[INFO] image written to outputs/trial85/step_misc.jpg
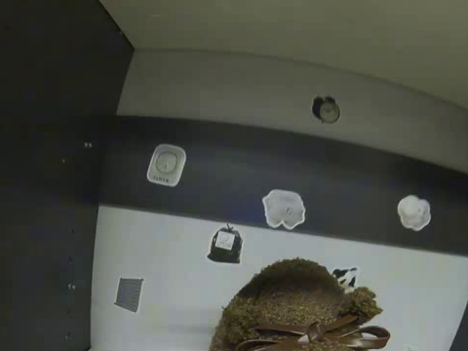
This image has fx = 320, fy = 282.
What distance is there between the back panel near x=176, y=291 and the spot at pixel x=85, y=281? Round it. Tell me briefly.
10 cm
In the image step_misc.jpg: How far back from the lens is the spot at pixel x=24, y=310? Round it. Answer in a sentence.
The spot at pixel x=24, y=310 sits about 18 cm away.
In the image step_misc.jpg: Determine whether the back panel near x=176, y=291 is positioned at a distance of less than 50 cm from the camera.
Yes.
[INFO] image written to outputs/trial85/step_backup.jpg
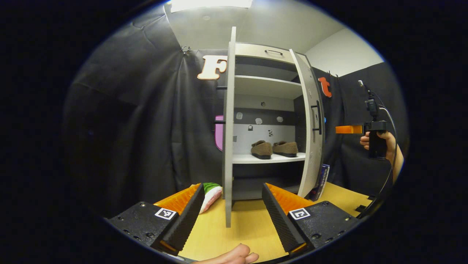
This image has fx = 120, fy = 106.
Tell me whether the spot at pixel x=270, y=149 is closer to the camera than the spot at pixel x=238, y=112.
Yes.
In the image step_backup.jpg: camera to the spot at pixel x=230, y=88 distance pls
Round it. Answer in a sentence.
The camera is 23 cm from the spot at pixel x=230, y=88.
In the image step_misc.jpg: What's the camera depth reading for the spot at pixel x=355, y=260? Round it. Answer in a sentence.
The depth is 30 cm.
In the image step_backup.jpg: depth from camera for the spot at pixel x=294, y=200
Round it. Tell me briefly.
Maybe 9 cm.
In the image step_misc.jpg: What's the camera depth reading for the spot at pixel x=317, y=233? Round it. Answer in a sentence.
That's 30 cm.
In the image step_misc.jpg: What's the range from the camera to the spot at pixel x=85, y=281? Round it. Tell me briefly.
28 cm from the camera.
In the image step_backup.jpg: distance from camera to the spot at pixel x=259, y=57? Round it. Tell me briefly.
52 cm.
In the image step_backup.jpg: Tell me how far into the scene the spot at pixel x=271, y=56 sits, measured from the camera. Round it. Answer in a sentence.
The camera is 52 cm from the spot at pixel x=271, y=56.
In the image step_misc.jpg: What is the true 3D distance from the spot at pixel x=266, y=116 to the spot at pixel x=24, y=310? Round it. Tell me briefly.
Around 30 cm.
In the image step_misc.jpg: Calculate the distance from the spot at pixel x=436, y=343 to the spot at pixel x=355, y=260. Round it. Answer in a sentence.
I'd say 21 cm.
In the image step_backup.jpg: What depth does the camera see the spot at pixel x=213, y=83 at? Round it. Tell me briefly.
Maybe 80 cm.
